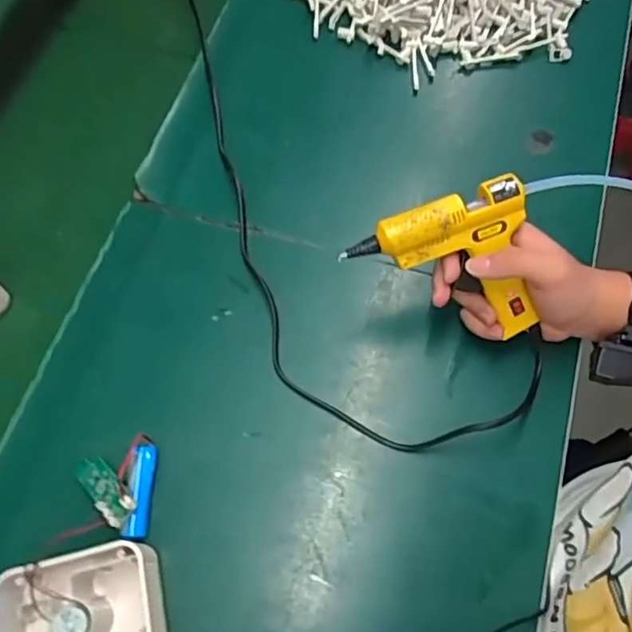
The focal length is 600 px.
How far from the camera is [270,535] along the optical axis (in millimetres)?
474

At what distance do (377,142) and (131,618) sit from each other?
0.488 meters

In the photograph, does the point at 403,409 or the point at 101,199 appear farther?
the point at 101,199

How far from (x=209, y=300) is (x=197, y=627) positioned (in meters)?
0.264

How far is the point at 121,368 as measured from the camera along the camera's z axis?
0.528 meters

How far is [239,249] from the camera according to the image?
1.892 feet

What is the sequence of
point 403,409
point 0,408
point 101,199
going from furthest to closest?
point 101,199 → point 0,408 → point 403,409

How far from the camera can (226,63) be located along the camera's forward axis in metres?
0.646

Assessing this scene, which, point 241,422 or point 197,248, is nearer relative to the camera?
point 241,422

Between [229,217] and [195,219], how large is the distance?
0.103 ft

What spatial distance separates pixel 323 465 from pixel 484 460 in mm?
132

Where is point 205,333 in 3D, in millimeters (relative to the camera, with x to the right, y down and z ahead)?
(-94, 16, 542)

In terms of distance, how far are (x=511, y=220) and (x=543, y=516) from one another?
236mm

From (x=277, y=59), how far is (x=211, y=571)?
0.505 m

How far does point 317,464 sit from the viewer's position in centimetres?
48.9

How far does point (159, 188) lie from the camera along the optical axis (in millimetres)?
600

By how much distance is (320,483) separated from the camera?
1.581 feet

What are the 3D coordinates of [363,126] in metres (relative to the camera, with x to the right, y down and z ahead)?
(0.052, -0.200, 0.642)

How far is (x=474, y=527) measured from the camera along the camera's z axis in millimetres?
461

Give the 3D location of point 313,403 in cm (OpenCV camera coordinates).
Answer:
(-0.1, 7.4, 50.8)

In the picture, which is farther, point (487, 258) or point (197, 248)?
point (197, 248)

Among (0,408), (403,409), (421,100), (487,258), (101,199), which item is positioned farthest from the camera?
(101,199)

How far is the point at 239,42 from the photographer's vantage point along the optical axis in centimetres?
65.8
